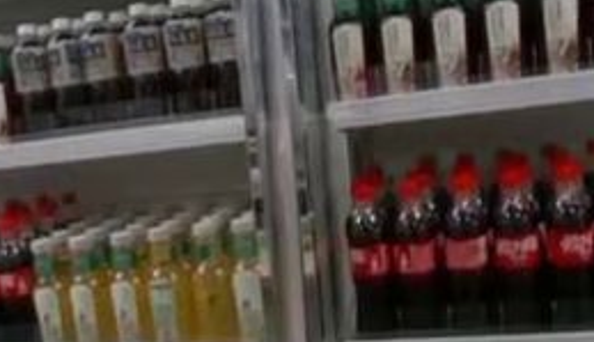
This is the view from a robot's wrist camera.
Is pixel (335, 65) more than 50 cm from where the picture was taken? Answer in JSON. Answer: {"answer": true}
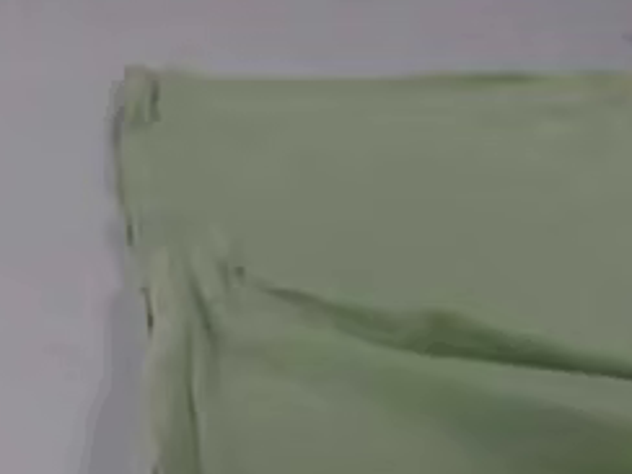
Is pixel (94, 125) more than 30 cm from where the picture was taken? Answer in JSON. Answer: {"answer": true}
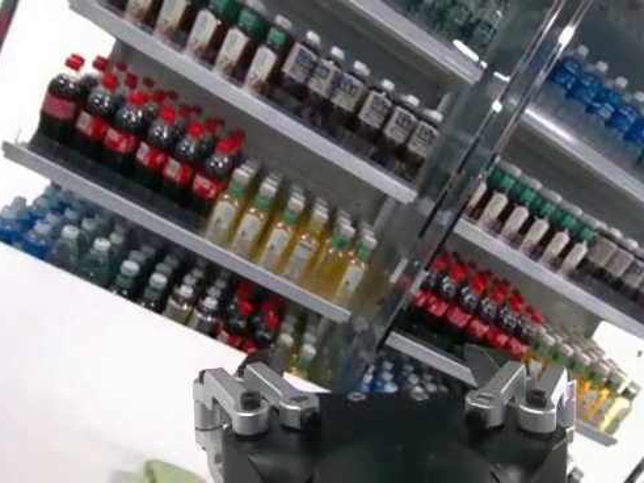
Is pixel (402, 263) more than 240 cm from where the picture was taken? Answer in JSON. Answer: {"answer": false}
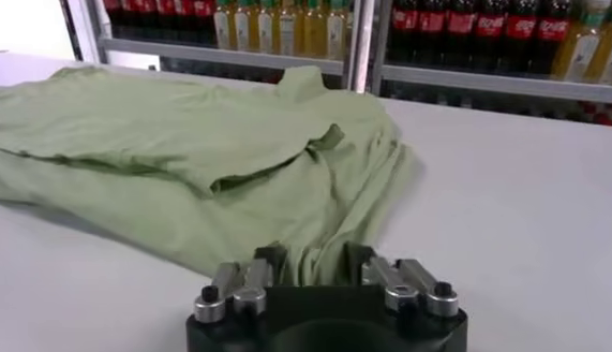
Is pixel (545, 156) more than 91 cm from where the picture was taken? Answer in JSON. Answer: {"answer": false}
